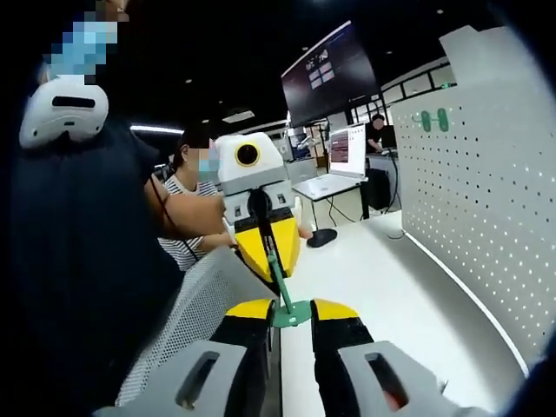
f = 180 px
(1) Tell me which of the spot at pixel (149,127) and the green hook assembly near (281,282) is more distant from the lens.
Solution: The spot at pixel (149,127).
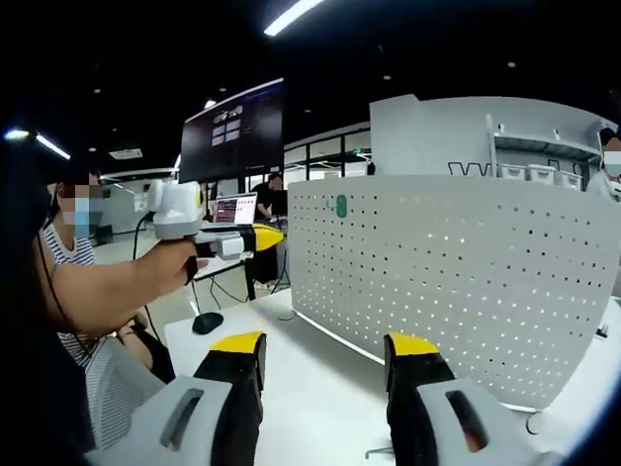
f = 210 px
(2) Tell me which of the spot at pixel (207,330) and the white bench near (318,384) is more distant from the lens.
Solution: The spot at pixel (207,330).
